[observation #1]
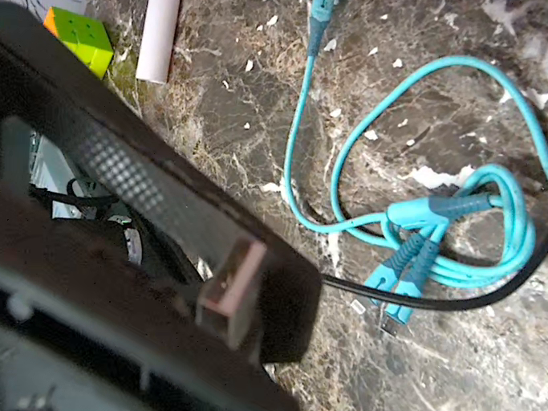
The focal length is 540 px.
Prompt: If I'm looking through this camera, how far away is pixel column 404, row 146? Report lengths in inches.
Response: 9.7

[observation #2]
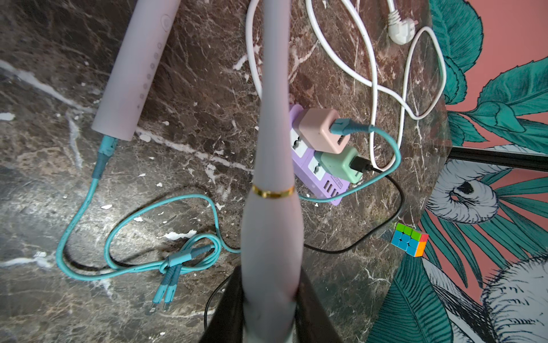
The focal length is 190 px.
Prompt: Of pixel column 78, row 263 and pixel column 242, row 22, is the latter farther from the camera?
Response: Yes.

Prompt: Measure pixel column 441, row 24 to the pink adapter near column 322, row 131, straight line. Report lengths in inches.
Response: 20.0

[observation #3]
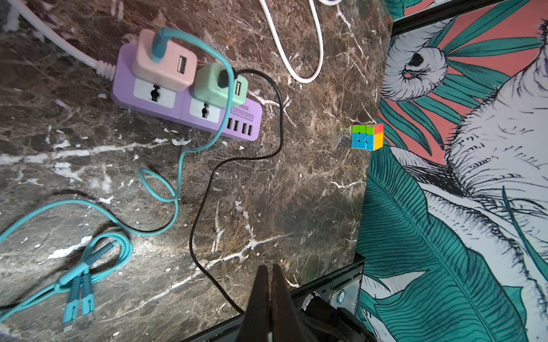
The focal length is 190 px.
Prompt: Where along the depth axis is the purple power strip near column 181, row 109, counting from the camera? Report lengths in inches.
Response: 7.7

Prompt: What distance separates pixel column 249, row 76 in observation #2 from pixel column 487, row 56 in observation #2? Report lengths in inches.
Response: 22.9

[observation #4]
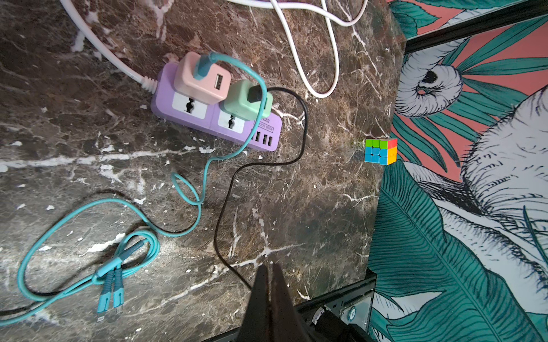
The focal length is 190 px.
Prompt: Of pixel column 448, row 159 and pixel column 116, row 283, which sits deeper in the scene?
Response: pixel column 448, row 159

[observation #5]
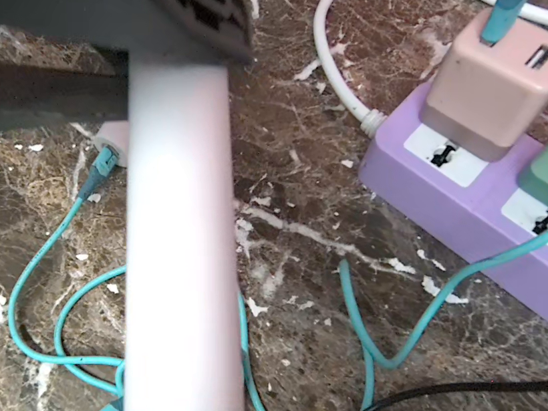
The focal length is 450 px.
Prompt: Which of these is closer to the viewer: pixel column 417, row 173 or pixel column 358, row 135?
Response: pixel column 417, row 173

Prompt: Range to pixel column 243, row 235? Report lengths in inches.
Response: 9.6

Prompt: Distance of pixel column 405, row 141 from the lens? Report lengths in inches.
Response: 9.4

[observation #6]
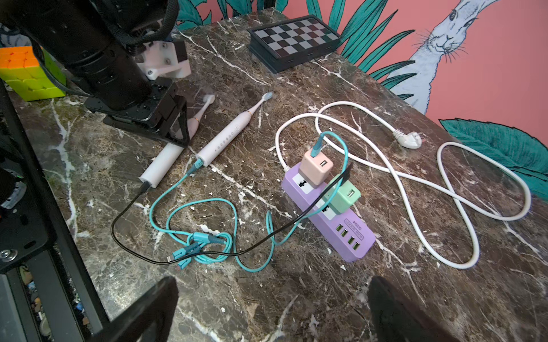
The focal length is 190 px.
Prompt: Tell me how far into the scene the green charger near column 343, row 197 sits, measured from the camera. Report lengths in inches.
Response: 10.0

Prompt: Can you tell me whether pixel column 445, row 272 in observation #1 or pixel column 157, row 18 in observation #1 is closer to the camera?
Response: pixel column 445, row 272 in observation #1

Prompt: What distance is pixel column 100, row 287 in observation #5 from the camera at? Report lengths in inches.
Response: 8.8

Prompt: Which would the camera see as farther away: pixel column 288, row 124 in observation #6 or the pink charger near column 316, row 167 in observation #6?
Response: pixel column 288, row 124 in observation #6

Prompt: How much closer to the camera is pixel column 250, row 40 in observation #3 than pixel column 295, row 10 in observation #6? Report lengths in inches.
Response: 13.8

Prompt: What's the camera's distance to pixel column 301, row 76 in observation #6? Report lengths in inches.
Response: 19.2

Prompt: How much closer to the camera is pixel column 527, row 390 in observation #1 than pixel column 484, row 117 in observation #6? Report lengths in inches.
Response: 8.7

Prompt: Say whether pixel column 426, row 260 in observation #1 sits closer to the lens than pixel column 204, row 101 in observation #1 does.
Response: Yes.

